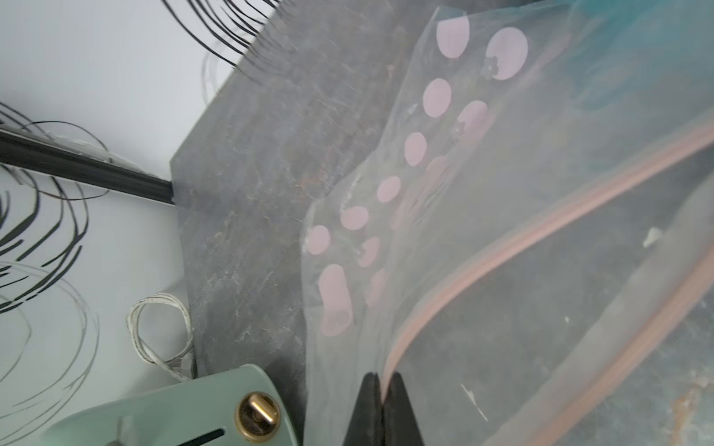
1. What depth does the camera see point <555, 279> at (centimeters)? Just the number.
18.3
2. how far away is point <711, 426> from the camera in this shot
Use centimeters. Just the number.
13.1
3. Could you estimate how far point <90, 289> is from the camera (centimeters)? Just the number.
44.4
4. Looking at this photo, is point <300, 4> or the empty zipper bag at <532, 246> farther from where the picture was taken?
point <300, 4>
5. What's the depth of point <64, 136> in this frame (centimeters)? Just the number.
51.8
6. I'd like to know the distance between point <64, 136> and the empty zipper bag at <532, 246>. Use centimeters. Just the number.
68.9
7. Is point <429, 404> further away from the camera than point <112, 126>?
No
